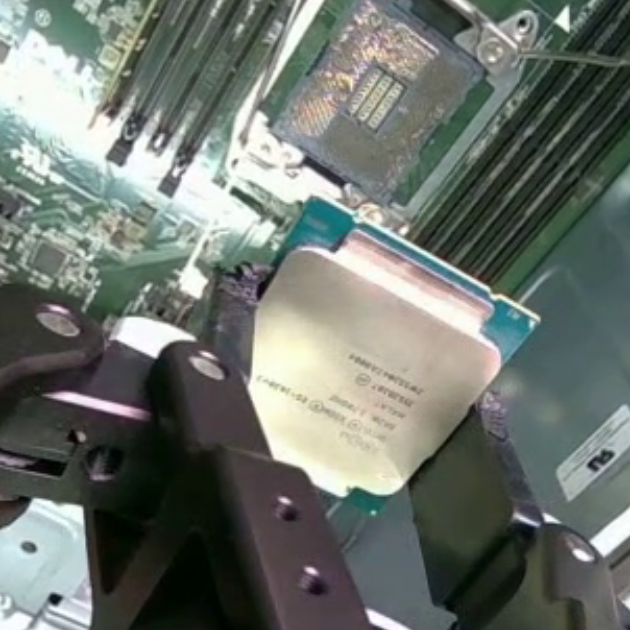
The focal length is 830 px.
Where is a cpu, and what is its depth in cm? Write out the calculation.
Pixel: (370, 361)
Edges: (258, 303), (459, 418)
Size in the image = sqrt((459 - 258)^2 + (418 - 303)^2) = 232 px
Actual size ≈ 4.2 cm
Depth = focal length * actual size / size in the image = 830 * 4.2 / 232 = 15.0 cm
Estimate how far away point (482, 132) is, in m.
0.30
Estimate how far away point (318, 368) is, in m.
0.15
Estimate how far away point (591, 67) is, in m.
0.28
